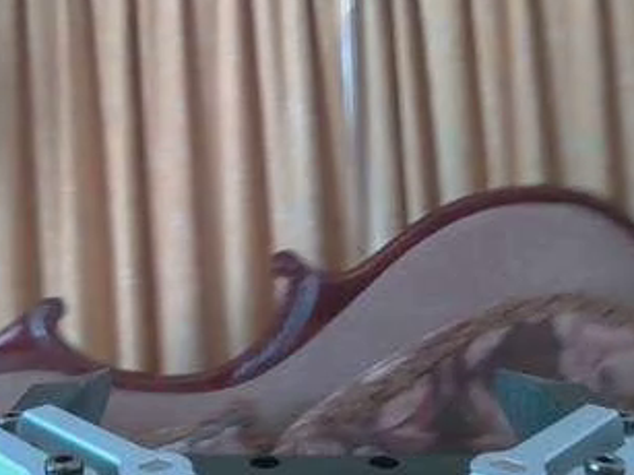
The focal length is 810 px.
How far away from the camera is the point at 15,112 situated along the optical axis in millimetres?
2396

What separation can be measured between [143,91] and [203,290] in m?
0.609

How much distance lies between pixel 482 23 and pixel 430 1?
15.9cm

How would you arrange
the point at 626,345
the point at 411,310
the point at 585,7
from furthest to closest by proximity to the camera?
the point at 585,7 → the point at 411,310 → the point at 626,345

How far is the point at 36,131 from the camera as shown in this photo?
2392mm

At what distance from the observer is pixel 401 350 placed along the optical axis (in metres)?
1.568

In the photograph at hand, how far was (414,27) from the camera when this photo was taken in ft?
7.516

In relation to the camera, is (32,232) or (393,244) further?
(32,232)

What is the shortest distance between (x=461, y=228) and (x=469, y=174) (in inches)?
23.92

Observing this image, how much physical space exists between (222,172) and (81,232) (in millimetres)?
459

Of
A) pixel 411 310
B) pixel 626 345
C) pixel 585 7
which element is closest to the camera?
pixel 626 345

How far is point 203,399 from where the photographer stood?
1.751m

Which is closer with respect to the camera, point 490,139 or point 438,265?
point 438,265

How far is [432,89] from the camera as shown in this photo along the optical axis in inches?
90.35

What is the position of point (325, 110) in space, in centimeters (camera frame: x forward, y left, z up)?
(228.5, -2.2, 36.1)

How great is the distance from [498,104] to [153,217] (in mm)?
1037

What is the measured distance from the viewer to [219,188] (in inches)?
91.73

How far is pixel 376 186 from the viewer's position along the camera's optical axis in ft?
7.467

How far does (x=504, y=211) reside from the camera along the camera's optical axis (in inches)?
67.74

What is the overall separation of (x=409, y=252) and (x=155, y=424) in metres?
0.643

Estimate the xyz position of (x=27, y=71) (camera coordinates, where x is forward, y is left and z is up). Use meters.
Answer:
(2.388, 0.879, 0.506)

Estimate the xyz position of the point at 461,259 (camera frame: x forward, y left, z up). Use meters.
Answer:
(1.701, -0.297, -0.044)

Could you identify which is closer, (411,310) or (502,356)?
(502,356)
